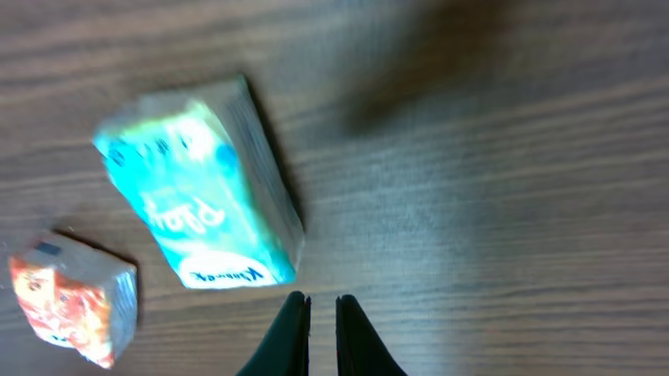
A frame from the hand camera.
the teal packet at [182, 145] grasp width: 48 millimeters.
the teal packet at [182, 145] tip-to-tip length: 73 millimeters.
